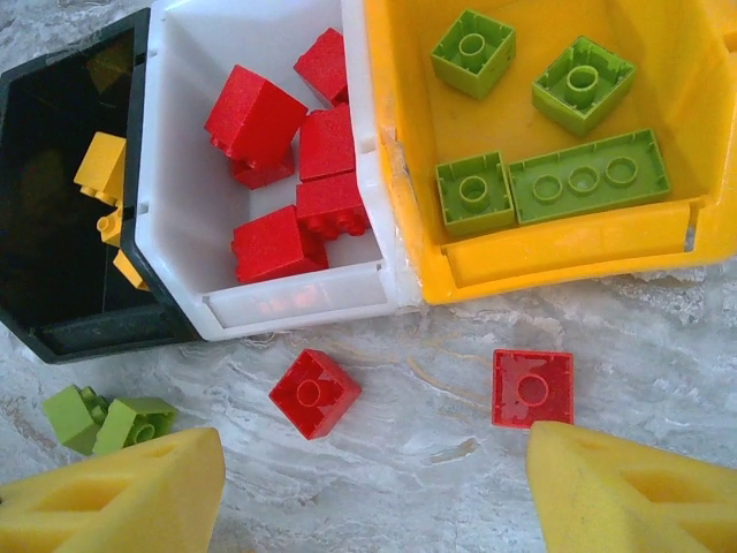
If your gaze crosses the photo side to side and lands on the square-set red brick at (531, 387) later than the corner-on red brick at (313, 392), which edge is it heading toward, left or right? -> right
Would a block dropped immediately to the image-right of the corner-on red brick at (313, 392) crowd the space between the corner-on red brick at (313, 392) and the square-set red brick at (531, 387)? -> yes
